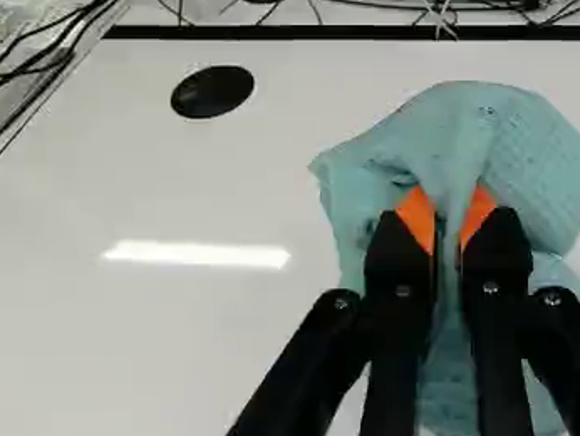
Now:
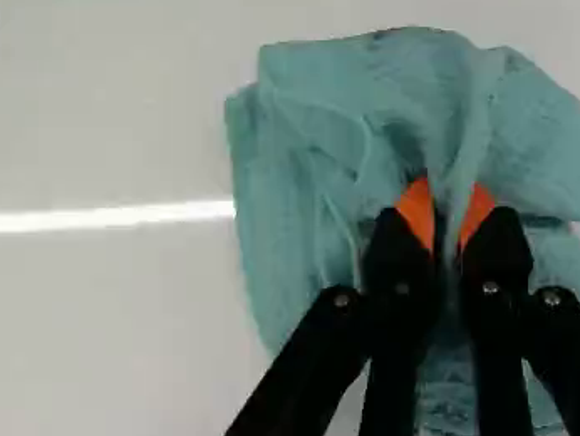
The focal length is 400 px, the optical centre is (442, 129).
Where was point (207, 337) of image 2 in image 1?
hidden
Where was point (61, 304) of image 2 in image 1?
[323, 246]
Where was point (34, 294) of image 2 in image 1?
[306, 240]
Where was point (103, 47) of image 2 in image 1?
[327, 105]
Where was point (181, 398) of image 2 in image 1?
hidden
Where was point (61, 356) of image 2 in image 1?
[326, 273]
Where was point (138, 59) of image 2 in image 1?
[349, 114]
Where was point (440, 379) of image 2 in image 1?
moved
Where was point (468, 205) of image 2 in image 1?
moved
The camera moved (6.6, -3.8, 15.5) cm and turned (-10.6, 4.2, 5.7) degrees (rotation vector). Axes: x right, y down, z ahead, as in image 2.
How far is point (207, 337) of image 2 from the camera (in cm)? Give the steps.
Same point in image 1: hidden, so can't triangulate
Depth by eye ≈ 18.2 cm
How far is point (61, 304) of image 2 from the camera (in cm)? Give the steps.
Same point in image 1: (323, 246)
Lens distortion: too large to triangulate
Depth by eye ≈ 18.8 cm
